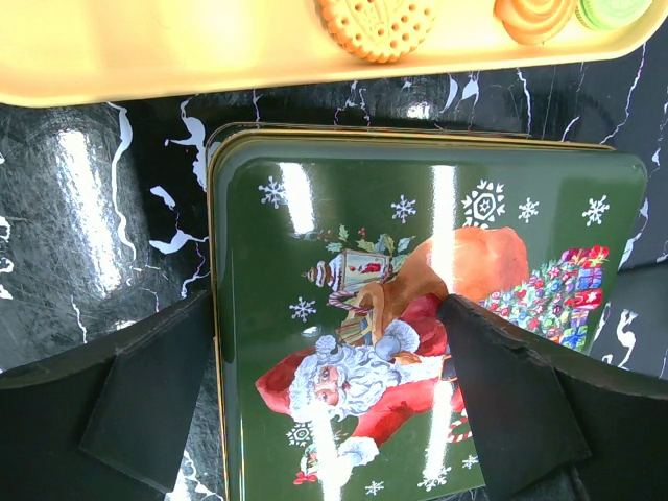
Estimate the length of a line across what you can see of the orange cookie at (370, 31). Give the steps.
Real size ≈ 3.9 cm
Endpoints: (330, 31), (428, 31)
Size in the image = 428 - 330 = 98 px
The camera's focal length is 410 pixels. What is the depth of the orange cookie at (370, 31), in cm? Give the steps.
Distance from the camera = focal length × real size / size in the image = 410 × 3.9 / 98 = 16.3 cm
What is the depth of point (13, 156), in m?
0.144
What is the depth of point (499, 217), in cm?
14.3
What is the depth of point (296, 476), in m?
0.162
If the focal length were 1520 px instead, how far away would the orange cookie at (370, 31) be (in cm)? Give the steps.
Distance from the camera = focal length × real size / size in the image = 1520 × 3.9 / 98 = 60.5 cm
